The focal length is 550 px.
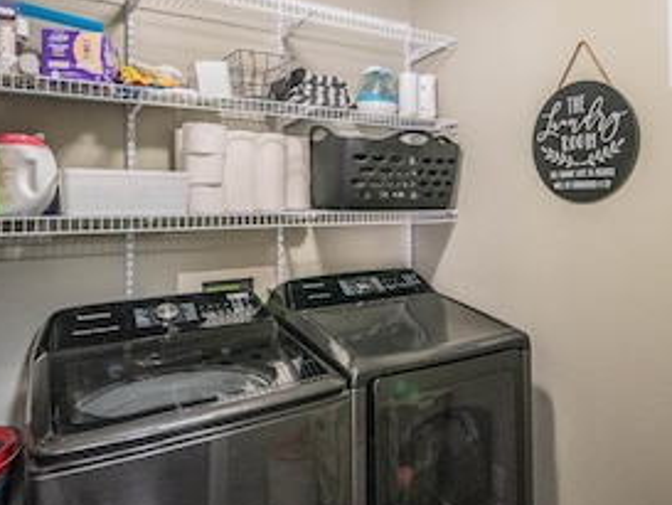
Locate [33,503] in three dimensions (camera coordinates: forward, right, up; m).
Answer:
(1.14, -0.57, -0.48)

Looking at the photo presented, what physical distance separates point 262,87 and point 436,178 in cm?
73

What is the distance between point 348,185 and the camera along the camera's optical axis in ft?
5.97

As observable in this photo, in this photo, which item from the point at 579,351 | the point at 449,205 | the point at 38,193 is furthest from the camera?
the point at 449,205

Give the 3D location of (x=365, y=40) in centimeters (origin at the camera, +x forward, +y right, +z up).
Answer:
(227, 14, 91)

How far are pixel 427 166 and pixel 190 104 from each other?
2.86 feet

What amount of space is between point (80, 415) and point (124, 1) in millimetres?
1267

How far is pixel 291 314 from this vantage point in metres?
1.84

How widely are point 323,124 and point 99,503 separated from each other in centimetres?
143

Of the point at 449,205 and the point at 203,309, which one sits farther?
the point at 449,205

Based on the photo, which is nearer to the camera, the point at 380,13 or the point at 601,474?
the point at 601,474

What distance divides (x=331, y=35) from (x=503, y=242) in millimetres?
1086

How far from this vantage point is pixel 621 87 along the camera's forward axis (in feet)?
5.06

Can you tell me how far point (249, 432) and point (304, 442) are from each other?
151mm

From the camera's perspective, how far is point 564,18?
1.69 meters

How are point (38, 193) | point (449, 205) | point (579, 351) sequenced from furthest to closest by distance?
1. point (449, 205)
2. point (579, 351)
3. point (38, 193)

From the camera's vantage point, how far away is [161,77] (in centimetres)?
167

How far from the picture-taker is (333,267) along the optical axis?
2241mm

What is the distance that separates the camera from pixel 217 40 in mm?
1997

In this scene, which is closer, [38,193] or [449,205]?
[38,193]

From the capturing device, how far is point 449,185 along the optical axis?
82.8 inches

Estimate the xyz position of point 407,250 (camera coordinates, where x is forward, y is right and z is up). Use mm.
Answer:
(2439, 342, 22)

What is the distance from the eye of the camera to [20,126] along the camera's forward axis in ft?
5.64
